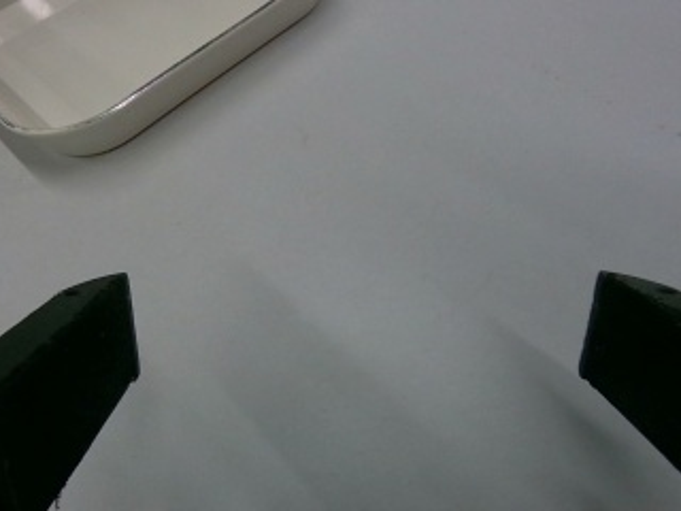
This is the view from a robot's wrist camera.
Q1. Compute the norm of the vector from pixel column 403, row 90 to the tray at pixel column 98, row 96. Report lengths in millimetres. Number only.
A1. 119

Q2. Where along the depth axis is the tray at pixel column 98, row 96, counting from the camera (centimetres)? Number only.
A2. 17.8

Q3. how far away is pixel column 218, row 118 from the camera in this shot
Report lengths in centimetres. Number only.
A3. 17.0

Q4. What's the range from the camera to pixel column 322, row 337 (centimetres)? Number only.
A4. 12.1

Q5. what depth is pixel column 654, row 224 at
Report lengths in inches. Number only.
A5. 5.2

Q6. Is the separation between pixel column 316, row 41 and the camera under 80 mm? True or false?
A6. False

